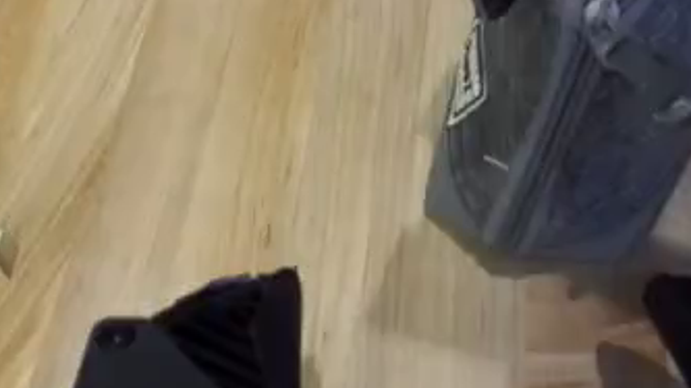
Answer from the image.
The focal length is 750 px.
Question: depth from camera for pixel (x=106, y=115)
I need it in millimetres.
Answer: 344 millimetres, roughly.

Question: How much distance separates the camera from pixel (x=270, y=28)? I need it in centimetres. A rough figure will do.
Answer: About 36 centimetres.

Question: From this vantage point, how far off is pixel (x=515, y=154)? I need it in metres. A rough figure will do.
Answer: It's about 0.24 metres away.

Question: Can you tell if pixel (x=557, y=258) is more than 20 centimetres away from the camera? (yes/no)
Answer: Yes

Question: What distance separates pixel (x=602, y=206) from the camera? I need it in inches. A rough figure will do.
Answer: Looks like 10 inches.

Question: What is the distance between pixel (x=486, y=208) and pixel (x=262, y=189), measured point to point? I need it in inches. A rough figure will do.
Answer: That's roughly 4 inches.

